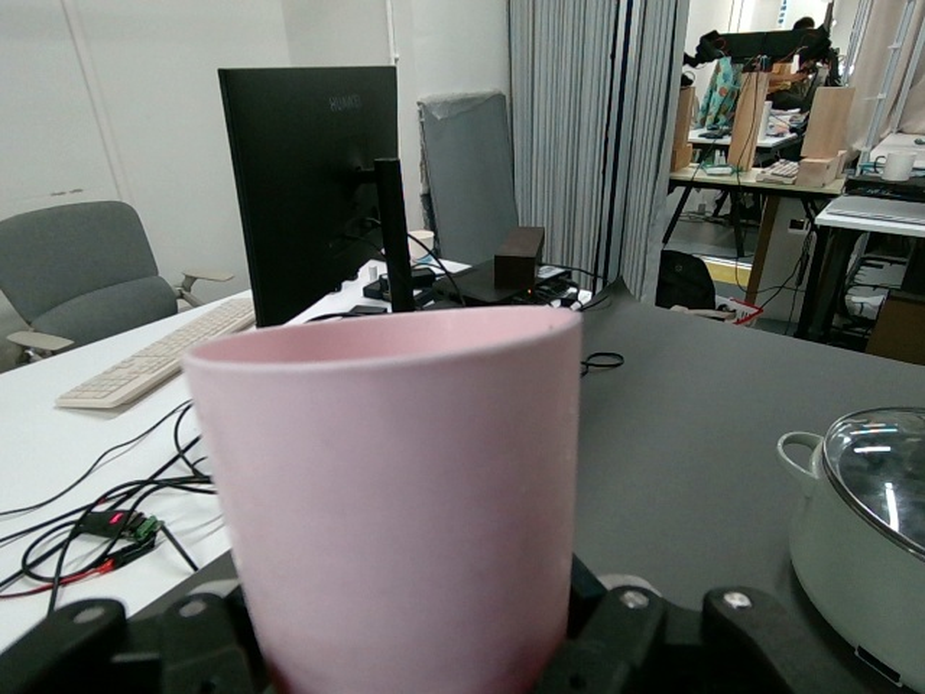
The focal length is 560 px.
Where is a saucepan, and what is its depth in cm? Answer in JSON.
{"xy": [859, 521], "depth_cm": 43.2}
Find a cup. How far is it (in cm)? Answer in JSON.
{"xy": [393, 454], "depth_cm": 9.1}
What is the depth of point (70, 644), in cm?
10.4
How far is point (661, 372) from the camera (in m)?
0.908
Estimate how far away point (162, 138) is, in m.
2.082
